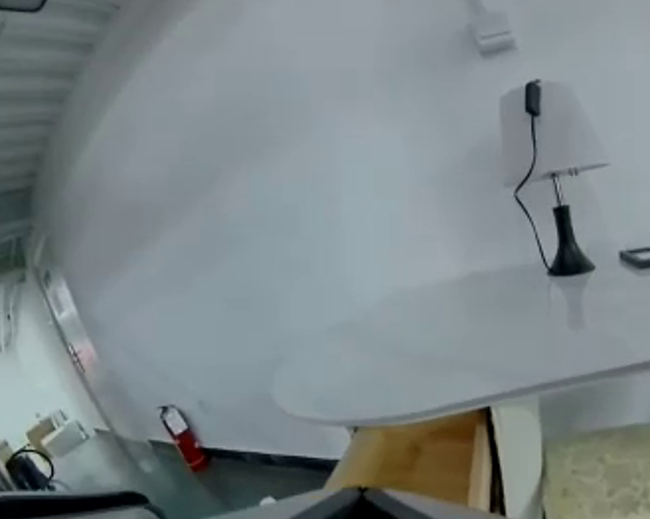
If you measured from the camera, how much farther would the cushioned stool at (633,482) be than pixel (591,379)? Answer in m. Round it.
0.05
So how far away from us is pixel (212,454) in this picture? Answer in m. Round it.
1.66
Find the depth of pixel (176,419). Answer in m. Round it.
1.62
